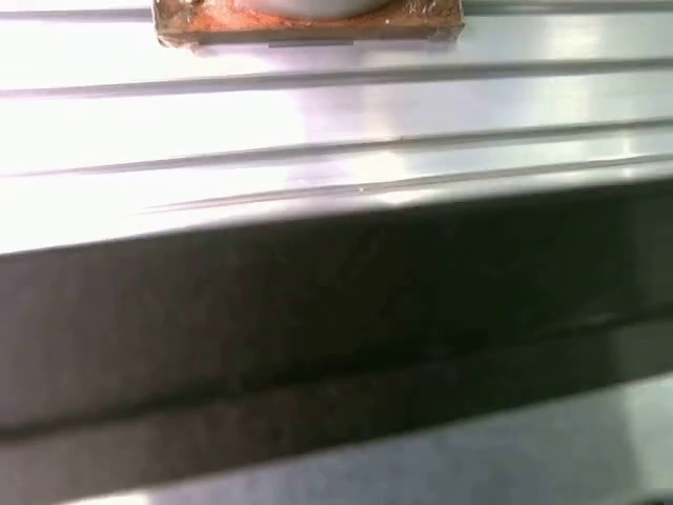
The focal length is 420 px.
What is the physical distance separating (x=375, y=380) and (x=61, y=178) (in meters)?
0.169

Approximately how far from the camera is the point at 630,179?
0.753 feet

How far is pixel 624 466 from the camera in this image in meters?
0.186

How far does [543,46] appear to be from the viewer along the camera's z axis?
0.236m

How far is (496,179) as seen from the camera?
21.9 cm

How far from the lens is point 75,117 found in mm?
188

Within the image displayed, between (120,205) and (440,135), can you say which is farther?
(440,135)

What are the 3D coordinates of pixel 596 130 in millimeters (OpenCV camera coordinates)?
(150, -72, 235)

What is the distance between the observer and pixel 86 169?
7.34 inches

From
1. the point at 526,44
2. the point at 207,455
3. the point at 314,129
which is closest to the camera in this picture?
the point at 207,455

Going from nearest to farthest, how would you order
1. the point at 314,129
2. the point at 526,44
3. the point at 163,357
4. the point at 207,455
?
the point at 207,455, the point at 163,357, the point at 314,129, the point at 526,44

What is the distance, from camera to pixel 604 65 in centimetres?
24.2

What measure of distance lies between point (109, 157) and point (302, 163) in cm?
8.8

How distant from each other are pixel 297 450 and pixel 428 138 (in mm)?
161

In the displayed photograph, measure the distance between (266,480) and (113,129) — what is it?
0.165m

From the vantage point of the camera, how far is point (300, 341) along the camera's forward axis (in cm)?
19.1

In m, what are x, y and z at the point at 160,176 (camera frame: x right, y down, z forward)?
(-0.080, -0.037, 0.192)

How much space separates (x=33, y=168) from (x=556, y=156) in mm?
260

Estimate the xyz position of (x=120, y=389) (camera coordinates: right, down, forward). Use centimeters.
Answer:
(-9.0, 5.6, 17.4)

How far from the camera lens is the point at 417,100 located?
8.65 inches

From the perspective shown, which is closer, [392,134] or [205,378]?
[205,378]

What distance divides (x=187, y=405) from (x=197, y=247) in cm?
7.0

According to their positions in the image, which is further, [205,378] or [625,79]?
[625,79]
